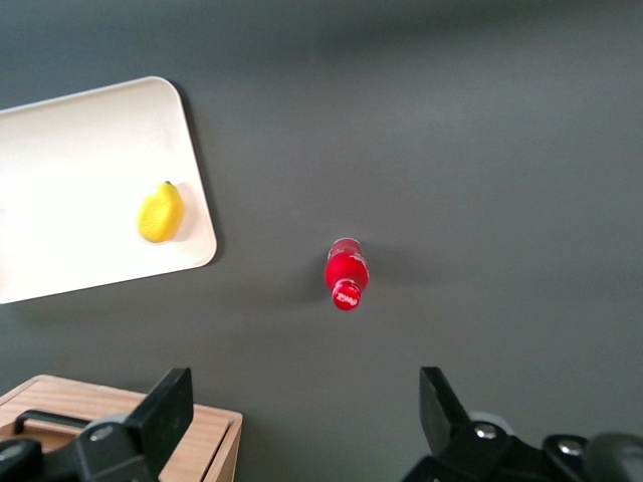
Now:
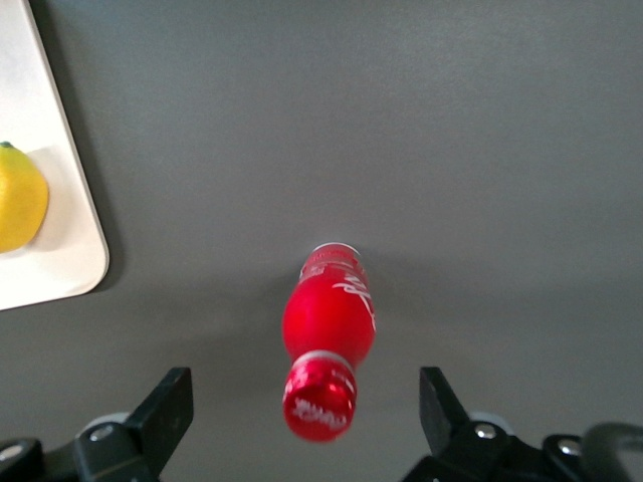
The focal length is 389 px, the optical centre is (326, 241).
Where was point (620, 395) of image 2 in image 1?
[513, 328]
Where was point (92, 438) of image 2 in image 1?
on the gripper
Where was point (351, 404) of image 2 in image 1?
[358, 296]
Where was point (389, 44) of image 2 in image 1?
[378, 128]
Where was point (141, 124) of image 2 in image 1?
[238, 169]
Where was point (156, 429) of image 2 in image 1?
on the gripper
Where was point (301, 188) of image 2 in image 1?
[328, 206]
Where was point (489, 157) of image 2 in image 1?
[434, 189]
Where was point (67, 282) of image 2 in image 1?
[191, 259]
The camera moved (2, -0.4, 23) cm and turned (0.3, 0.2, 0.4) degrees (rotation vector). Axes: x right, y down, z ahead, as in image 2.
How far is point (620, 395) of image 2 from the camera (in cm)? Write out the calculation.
Match in image 1: (513, 328)
Lens distortion: small
Corrected for the turn = (513, 328) rotated by (-0.3, -0.2, -0.4) degrees = (512, 329)
Parallax in x = 512 − 620 = -108 px
Pixels from centre = 512 − 326 = 186 px
Depth = (focal length × move right − pixels from centre × move ahead) / parallax = (389 × 2 − 186 × 23) / (-108) = (778 − 4278) / (-108) = -3500 / (-108) = 32.4 cm
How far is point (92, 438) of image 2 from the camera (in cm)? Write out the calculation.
Match in image 1: it moves with the camera, so can't triangulate
Depth by eye ≈ 9.4 cm
